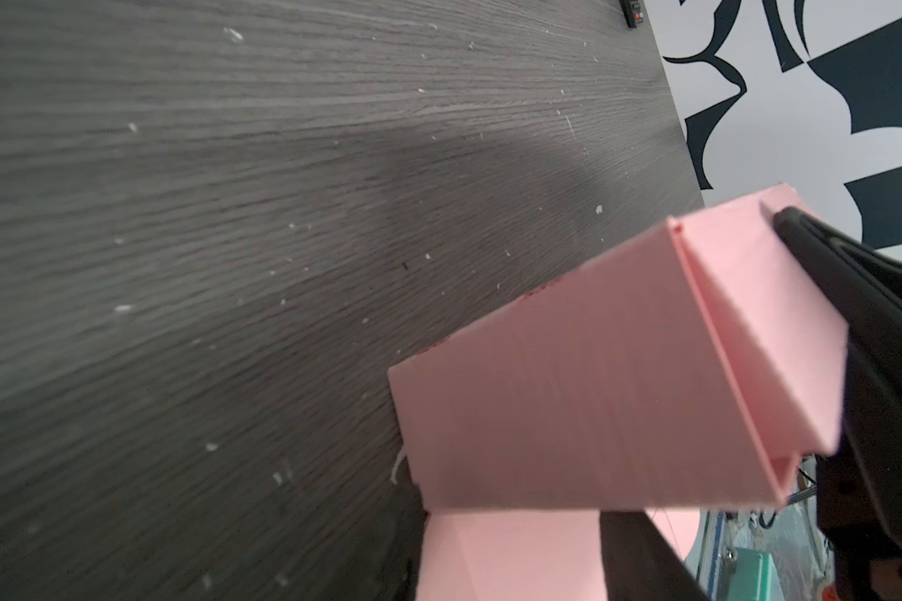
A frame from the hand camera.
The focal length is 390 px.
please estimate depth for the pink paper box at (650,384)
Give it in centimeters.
7.1 centimetres
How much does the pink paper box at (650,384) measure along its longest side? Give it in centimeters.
12.2 centimetres
